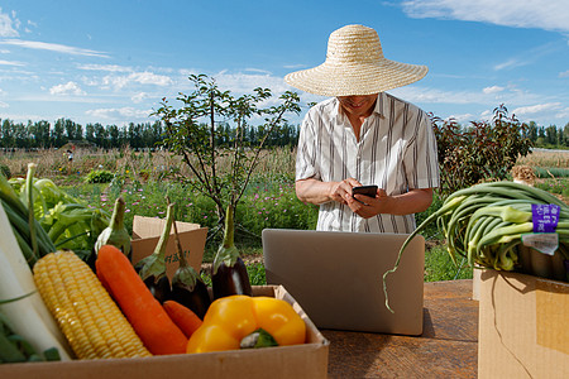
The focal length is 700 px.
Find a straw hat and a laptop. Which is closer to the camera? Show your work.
Straw hat: at (355, 67), depth ≈ 214.1 cm
Laptop: at (349, 278), depth ≈ 152.7 cm
Depths: 152.7 < 214.1
Answer: laptop
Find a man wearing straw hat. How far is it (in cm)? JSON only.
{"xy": [363, 139], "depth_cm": 227.4}
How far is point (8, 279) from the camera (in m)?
0.968
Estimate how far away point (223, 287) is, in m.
1.164
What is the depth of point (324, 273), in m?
1.535
